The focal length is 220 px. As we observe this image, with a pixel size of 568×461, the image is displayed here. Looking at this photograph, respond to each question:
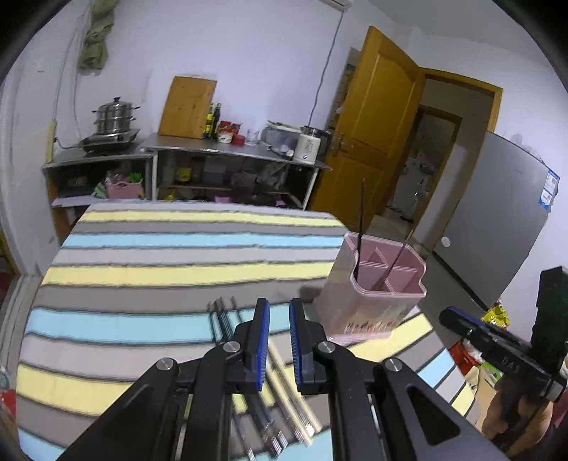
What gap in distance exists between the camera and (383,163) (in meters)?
1.690

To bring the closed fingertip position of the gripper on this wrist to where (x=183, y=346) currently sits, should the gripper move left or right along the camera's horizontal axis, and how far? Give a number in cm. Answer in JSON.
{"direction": "left", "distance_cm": 12.5}

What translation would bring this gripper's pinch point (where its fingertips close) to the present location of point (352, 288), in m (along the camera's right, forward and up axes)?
(0.093, 0.140, -0.019)

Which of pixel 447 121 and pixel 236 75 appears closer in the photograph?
pixel 236 75

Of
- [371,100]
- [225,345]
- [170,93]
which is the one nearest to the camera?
[225,345]

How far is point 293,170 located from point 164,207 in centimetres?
136.5

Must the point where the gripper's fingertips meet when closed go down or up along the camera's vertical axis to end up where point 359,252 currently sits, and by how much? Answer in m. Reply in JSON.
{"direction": "up", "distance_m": 0.028}

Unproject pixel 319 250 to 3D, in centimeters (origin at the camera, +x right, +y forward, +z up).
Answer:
(9.2, 52.0, -0.7)

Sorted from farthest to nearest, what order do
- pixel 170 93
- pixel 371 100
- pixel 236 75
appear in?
pixel 371 100 → pixel 236 75 → pixel 170 93

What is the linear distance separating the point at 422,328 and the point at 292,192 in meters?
1.480

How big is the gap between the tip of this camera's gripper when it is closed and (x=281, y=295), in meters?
0.240

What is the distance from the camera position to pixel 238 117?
4.459 feet

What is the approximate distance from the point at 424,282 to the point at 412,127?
2.831m

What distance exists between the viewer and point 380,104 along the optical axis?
1288mm

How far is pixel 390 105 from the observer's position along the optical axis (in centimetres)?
131.8

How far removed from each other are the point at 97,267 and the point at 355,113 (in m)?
1.663

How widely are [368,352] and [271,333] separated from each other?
0.531 ft

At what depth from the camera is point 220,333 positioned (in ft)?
0.904

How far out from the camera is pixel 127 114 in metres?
0.835

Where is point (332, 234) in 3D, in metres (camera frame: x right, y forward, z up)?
(0.147, 0.610, 0.036)

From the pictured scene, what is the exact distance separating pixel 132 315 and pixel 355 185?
180.8 centimetres

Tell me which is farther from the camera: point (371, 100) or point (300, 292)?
point (371, 100)

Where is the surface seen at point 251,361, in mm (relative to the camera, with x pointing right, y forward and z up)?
(-11, 75, -43)

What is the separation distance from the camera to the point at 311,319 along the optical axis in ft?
1.120

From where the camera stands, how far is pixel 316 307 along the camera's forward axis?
14.32 inches

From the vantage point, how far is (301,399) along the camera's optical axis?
0.727 feet

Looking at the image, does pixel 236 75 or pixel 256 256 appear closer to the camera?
pixel 256 256
